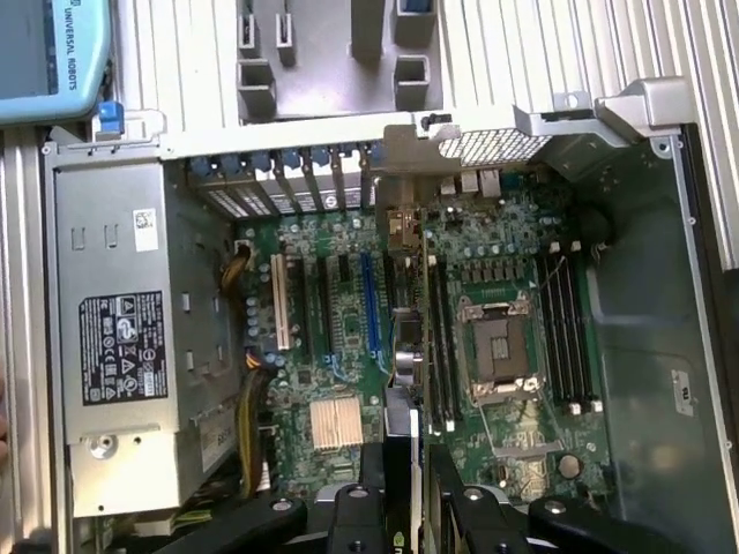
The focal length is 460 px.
Operator: Estimate the camera's range to point (x=105, y=503). Give it in mm.
Robot: Approximately 262mm.
Operator: So is point (x=29, y=225) further from the camera than 190mm, would you say?
Robot: yes
Operator: Where along the depth axis is point (x=206, y=20), counting from the camera (mm)?
Robot: Maybe 469mm.
Operator: Give me the range from the camera to point (x=353, y=427). Give it in mm.
Robot: About 402mm.
Operator: Point (x=183, y=66) vs point (x=619, y=361), which is nearer the lens?
Robot: Point (x=619, y=361), it seems.
Operator: From the camera, how far is point (x=536, y=442) (mm)?
Robot: Its depth is about 410mm.
Operator: How far is it from point (x=353, y=427) over to point (x=29, y=225) (mm)?
Robot: ~370mm
